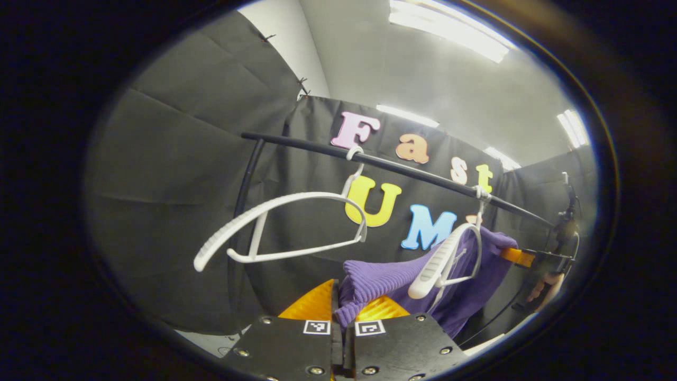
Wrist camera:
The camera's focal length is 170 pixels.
camera to pixel (385, 138) longer than camera to the black rail at (402, 170)?
Yes.

Need depth of pixel (253, 112) from the camera. No need to be exact.
757 millimeters or so.

what depth is pixel (318, 175) at
No need to be exact.
Around 1016 millimeters.

Find the distance between pixel (310, 161) and the black rail at (402, 170). No need to be exact.
They're about 823 millimeters apart.

Straight-line distance, pixel (318, 175) to pixel (385, 138)? No need to be exact.
My estimate is 559 millimeters.

Who's farther from the camera here, pixel (283, 150) or pixel (466, 110)?
Looks like pixel (466, 110).

Estimate depth: pixel (310, 161). No need to be exact.
1022 millimeters from the camera.

